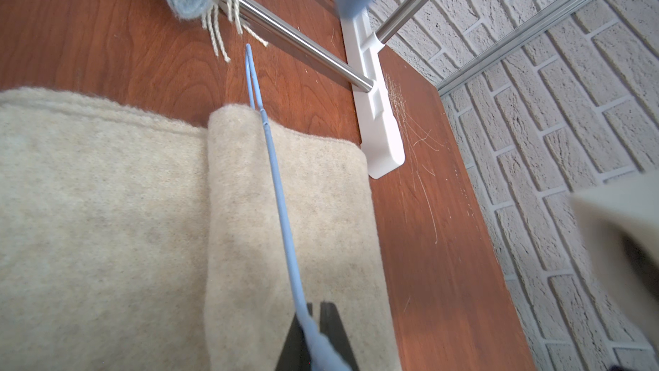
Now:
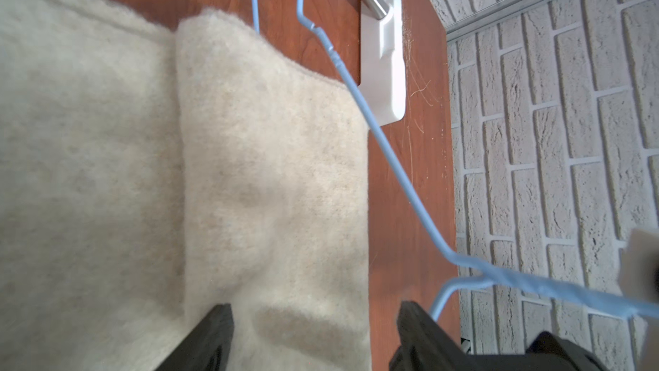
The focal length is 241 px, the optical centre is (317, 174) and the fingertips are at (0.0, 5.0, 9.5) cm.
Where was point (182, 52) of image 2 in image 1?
[210, 131]
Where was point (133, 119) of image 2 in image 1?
[185, 189]
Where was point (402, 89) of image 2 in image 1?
[398, 138]
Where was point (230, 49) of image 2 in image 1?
[241, 122]
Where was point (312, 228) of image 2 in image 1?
[318, 258]
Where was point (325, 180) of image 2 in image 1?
[326, 215]
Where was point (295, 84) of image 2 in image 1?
[292, 143]
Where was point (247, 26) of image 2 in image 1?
[253, 109]
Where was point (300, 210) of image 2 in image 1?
[305, 240]
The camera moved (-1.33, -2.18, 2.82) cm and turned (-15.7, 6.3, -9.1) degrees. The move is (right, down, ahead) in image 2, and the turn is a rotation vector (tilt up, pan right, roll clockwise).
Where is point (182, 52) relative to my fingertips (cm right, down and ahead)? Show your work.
In image 1: (210, 131)
Lens distortion: small, but non-square pixels can throw off triangulation
Depth by eye ~ 11.0 cm
Right of the camera ~ -6.2 cm
Down from the camera ~ -5.2 cm
From the fingertips = (right, down, depth) - fingertips = (-6.2, -5.2, 11.0) - (0.0, 5.0, 9.5) = (-6.2, -10.2, 1.5) cm
Is that point where the fingertips would close? no
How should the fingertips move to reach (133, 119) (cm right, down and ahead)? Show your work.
In image 1: (185, 189)
Lens distortion: small, but non-square pixels can throw off triangulation
Depth by eye ~ 11.0 cm
Right of the camera = (x - centre x) * depth / focal length = (133 - 317) * 11.0 / 241 = -8.4 cm
Down from the camera = (y - centre y) * depth / focal length = (119 - 174) * 11.0 / 241 = -2.5 cm
From the fingertips = (right, down, depth) - fingertips = (-8.4, -2.5, 11.0) - (0.0, 5.0, 9.5) = (-8.4, -7.5, 1.5) cm
Is that point where the fingertips would close? no
